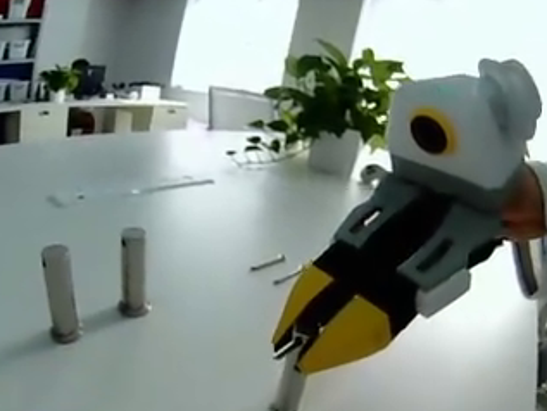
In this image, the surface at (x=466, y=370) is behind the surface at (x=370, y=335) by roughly 0.098 m.
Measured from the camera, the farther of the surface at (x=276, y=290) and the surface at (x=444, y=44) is the surface at (x=444, y=44).
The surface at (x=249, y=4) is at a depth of 3.411 m.
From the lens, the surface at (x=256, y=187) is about 0.677 m away.
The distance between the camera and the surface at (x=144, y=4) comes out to 4.498 m.
